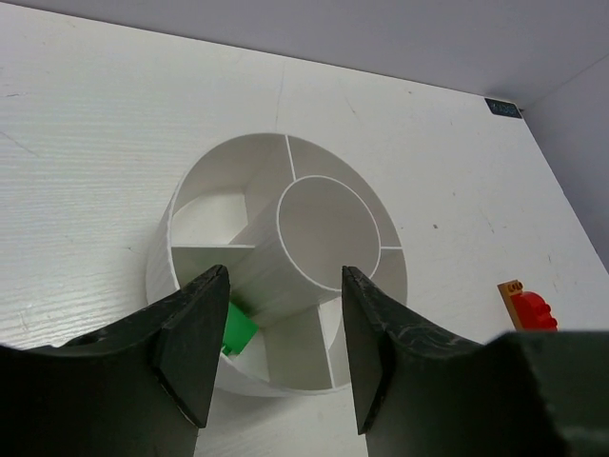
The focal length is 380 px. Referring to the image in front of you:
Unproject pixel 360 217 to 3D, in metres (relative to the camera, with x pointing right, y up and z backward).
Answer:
(0.034, 0.008, -0.205)

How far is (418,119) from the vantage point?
49.8cm

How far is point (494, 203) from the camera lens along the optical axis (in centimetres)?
51.5

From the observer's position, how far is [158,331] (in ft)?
0.265

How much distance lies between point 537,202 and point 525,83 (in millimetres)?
221

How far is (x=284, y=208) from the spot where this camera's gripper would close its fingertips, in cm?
5.3

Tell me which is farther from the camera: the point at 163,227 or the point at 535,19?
the point at 535,19

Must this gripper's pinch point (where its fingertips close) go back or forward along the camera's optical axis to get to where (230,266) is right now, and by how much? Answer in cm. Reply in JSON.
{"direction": "forward", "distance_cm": 4.6}

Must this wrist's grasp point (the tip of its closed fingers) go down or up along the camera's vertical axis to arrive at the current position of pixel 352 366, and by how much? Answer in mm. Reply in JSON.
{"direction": "down", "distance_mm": 24}

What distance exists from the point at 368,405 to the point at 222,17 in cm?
35.8

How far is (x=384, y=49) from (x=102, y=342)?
474 mm

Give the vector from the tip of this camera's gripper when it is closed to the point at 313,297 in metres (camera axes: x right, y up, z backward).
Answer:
(0.013, -0.014, -0.029)

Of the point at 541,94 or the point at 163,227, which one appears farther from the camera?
the point at 541,94

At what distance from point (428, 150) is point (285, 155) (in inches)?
12.53

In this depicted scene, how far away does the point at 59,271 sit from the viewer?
0.735 feet

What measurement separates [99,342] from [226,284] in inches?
2.81

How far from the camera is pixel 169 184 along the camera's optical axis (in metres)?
0.282

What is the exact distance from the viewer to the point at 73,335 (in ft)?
0.707

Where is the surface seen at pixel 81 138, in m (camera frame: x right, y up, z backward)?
(-0.153, 0.066, -0.262)

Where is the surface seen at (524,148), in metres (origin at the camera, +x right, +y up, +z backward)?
(0.395, 0.146, -0.642)

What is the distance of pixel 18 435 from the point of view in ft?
0.143

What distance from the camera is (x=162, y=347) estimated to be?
78 mm

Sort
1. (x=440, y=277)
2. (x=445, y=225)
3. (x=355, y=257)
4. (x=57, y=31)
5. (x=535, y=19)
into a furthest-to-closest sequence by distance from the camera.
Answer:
(x=535, y=19) → (x=445, y=225) → (x=440, y=277) → (x=57, y=31) → (x=355, y=257)

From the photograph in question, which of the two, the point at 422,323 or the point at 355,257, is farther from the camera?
the point at 355,257

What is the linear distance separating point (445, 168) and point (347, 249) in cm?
33.8

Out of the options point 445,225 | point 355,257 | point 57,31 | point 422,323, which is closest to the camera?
point 422,323

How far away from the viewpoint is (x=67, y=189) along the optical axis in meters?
0.244
